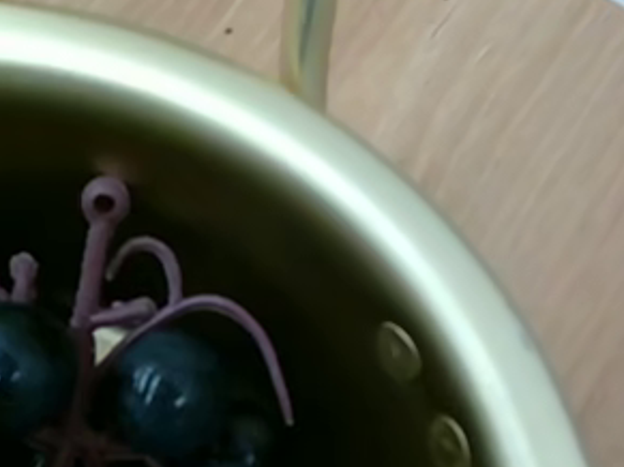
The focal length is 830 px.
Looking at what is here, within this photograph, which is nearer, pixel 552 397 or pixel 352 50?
pixel 552 397

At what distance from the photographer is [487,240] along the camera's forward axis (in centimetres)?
19.6

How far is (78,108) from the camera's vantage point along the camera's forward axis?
0.12 m

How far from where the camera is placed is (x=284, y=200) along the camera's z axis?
0.12 m

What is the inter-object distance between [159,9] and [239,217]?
96mm

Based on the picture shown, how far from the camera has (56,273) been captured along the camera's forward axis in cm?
15.1

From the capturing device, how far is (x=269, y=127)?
117mm

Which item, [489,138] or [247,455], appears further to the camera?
[489,138]

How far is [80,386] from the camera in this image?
0.421 ft

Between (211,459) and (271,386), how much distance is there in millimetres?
22

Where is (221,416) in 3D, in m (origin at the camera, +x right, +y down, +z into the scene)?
(-0.015, 0.030, 0.131)

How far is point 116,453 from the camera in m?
0.13

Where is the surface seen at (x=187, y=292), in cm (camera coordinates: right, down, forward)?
(-2.2, 1.1, 14.8)

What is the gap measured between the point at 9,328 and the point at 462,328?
66 millimetres

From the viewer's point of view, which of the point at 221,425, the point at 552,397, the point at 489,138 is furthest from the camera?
the point at 489,138

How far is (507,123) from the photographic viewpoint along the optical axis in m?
0.21

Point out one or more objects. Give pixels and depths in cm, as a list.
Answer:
- dark berries [13,429]: 12.0 cm

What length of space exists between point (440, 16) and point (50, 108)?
0.410ft
